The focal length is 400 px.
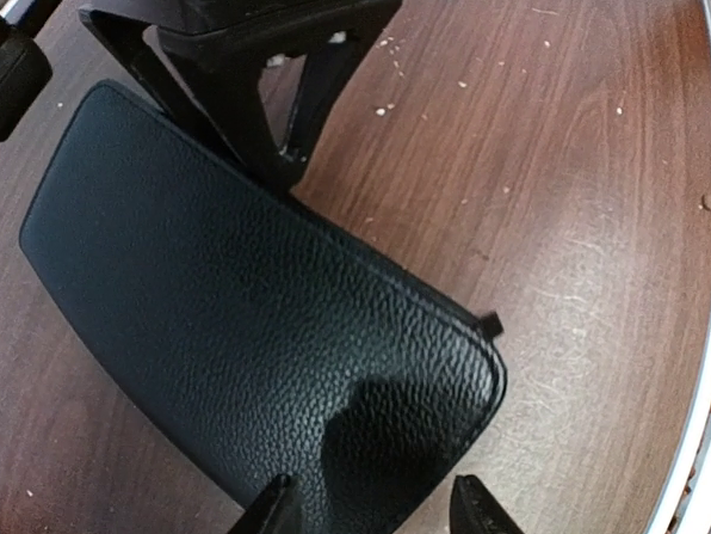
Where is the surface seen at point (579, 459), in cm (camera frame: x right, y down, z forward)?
(9.0, 7.7, 13.1)

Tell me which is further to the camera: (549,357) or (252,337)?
(549,357)

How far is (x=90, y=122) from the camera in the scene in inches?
5.73

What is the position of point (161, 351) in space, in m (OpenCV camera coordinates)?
(-0.067, 0.029, 0.126)

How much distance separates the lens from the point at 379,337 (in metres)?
0.112

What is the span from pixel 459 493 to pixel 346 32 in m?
0.125

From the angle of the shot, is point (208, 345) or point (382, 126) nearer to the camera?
point (208, 345)

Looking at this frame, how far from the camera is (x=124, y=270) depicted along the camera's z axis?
0.133m

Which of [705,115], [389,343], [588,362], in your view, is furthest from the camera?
[705,115]

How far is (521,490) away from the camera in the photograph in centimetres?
13.1

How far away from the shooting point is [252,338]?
0.119 meters

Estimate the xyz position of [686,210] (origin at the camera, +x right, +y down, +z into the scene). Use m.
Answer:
(0.165, -0.031, 0.153)

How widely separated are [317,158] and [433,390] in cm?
11.7

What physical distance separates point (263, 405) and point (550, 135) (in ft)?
0.557

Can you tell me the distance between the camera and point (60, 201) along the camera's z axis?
14.7 cm

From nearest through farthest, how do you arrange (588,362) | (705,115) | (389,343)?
(389,343), (588,362), (705,115)

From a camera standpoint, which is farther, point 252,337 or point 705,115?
point 705,115

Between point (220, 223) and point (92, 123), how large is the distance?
0.090 m

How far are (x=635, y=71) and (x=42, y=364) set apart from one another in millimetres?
373

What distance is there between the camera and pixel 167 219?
13.0cm

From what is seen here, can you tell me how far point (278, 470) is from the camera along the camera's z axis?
0.113 metres

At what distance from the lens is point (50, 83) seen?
0.231m
